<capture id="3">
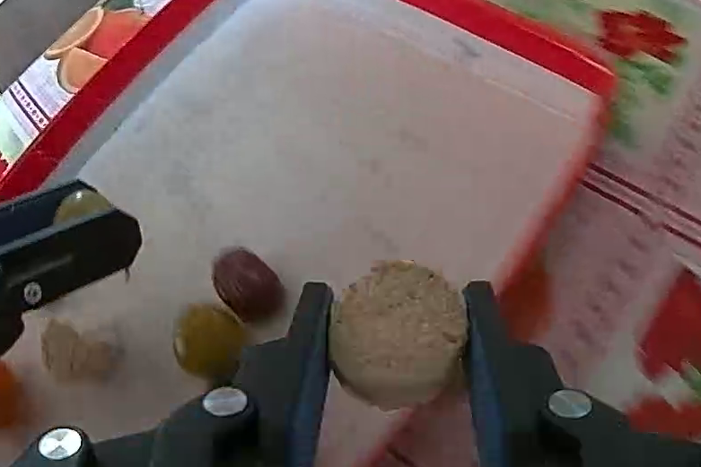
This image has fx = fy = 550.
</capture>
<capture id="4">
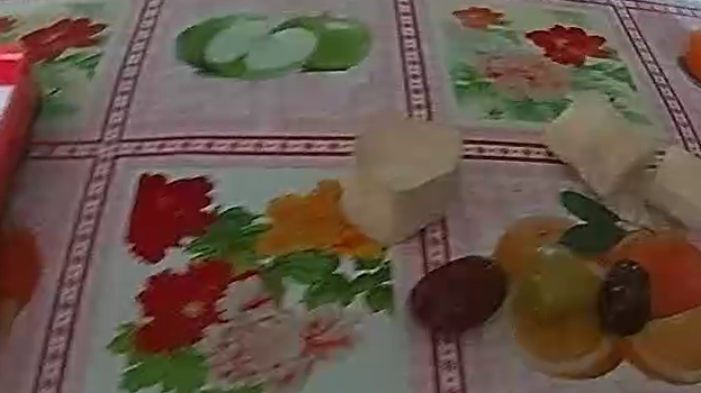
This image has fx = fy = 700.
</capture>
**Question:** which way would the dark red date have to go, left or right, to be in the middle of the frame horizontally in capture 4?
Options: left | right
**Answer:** left

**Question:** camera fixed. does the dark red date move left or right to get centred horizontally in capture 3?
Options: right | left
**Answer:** right

